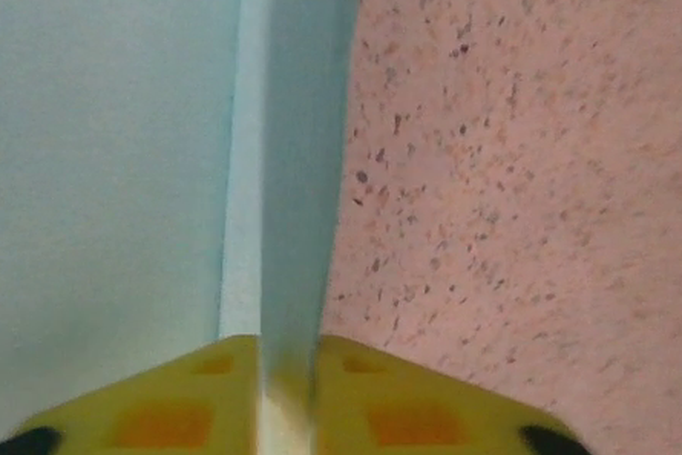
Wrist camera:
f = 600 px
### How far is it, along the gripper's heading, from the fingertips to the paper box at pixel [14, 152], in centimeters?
2.3 centimeters

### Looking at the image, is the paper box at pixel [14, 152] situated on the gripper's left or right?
left

